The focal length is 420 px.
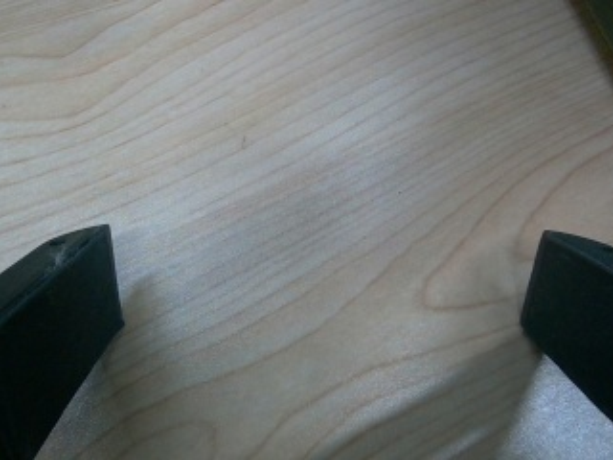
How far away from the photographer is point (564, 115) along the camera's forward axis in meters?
0.125

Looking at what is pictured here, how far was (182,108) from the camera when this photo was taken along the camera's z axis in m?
0.119

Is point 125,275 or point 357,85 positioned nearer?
point 125,275

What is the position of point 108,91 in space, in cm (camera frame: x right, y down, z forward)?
(-5.9, -4.1, 12.0)

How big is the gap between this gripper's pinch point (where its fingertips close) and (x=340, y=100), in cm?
4.7

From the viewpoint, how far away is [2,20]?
0.131 m

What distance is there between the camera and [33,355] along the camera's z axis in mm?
58

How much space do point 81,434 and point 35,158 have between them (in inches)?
2.88

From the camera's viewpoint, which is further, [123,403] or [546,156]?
[546,156]

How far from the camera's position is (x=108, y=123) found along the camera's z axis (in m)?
0.115

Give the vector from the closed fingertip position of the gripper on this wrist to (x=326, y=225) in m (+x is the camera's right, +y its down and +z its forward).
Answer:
(0.002, -0.009, -0.008)

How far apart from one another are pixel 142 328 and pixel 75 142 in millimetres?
58

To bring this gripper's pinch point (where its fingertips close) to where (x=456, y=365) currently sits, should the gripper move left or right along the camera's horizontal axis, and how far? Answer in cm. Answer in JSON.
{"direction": "right", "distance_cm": 3.0}

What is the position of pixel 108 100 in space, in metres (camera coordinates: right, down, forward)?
(-0.058, -0.038, 0.119)

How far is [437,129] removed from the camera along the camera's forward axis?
0.120 m

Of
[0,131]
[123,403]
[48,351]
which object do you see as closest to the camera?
[48,351]

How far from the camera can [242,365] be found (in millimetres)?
90

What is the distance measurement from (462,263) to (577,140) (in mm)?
54

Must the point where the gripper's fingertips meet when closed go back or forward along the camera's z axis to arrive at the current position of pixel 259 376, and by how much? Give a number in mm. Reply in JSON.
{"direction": "back", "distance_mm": 24}

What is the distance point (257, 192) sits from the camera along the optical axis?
0.356 ft

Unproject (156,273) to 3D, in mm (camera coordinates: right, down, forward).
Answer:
(-36, 10, 98)

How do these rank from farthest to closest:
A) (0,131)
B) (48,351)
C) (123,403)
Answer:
(0,131) → (123,403) → (48,351)

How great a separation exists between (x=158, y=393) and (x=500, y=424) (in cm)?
7.3

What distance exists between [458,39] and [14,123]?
138 millimetres

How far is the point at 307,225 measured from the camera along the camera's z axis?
105 mm

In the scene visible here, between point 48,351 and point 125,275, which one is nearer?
point 48,351
